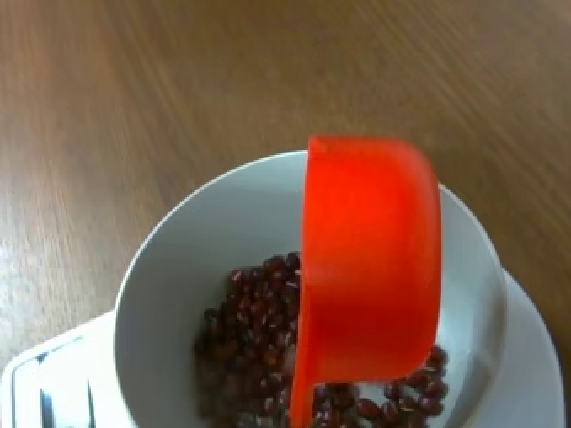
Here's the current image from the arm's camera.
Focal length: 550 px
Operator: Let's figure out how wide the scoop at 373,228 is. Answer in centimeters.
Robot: It's about 2.6 cm across.
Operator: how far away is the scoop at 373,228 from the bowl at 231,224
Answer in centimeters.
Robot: roughly 11.3 cm
